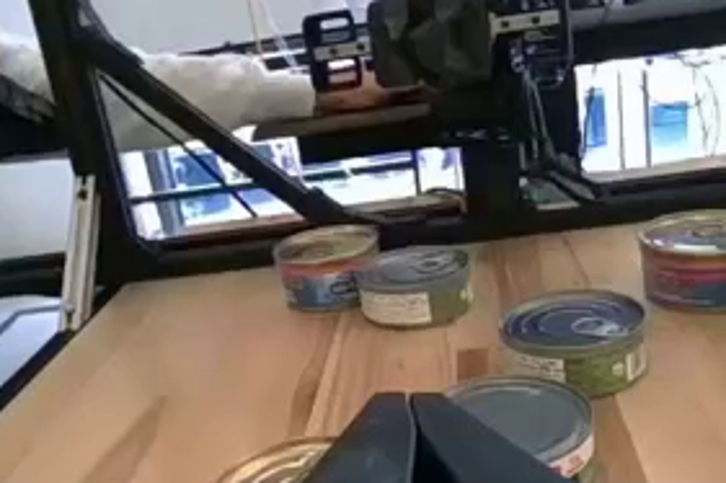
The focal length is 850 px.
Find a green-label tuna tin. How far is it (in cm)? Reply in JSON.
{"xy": [572, 334], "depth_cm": 46.6}
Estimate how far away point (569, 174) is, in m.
0.712
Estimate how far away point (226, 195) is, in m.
0.773
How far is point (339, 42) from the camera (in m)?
0.622
